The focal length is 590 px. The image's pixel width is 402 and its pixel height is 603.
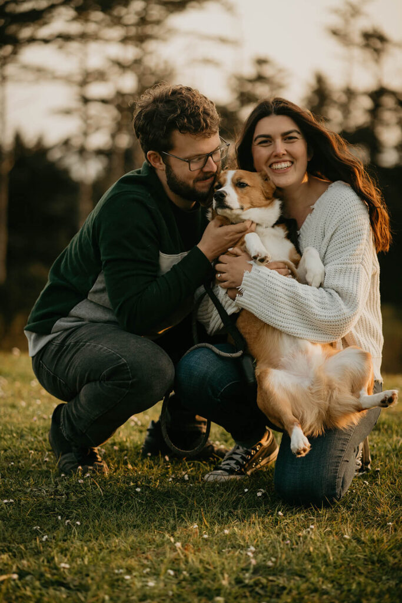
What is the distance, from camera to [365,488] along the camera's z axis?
114 inches

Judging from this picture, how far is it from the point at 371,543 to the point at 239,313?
4.54ft

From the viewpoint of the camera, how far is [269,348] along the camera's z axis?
121 inches

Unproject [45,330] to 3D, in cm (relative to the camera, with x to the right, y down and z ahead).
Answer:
(-86, 16, 324)

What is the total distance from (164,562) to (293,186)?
2.23 meters

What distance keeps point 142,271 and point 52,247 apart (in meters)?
14.2

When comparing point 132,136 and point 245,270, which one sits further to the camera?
point 132,136

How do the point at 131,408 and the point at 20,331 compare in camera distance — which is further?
the point at 20,331

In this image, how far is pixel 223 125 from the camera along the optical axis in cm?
1353

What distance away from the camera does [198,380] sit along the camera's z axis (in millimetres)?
3006

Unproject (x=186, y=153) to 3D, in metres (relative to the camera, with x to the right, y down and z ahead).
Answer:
(-0.08, -0.81, 3.22)

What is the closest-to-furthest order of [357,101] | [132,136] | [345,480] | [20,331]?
[345,480] < [20,331] < [132,136] < [357,101]

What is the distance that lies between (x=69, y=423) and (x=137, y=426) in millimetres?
1109

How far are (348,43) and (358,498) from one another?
18.0 meters

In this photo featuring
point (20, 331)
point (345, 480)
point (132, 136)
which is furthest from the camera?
point (132, 136)

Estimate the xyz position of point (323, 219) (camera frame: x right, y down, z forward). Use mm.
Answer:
(666, -447, 3199)

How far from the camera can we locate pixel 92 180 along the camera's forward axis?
16172 mm

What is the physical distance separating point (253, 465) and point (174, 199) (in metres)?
1.56

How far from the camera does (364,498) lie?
2.77 m

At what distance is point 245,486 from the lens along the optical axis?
2.98m

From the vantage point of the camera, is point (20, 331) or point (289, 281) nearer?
point (289, 281)

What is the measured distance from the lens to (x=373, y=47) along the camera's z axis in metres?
17.8

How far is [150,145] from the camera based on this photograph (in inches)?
129
